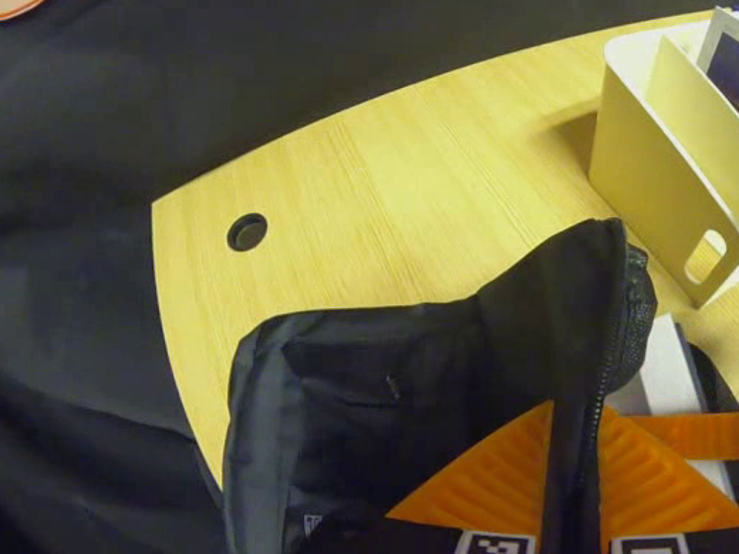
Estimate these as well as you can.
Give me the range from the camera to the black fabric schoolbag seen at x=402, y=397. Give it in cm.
36.9 cm
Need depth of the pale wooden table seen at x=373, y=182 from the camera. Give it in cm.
54.5 cm
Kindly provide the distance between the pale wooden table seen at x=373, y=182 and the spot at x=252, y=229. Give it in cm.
16.6 cm
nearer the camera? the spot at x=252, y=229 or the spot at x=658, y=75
the spot at x=658, y=75
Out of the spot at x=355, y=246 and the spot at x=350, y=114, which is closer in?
the spot at x=355, y=246
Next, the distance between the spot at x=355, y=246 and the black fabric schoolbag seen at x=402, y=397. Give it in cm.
20.5 cm
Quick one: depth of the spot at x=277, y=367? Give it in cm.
39.7 cm
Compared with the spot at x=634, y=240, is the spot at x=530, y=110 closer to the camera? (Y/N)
N
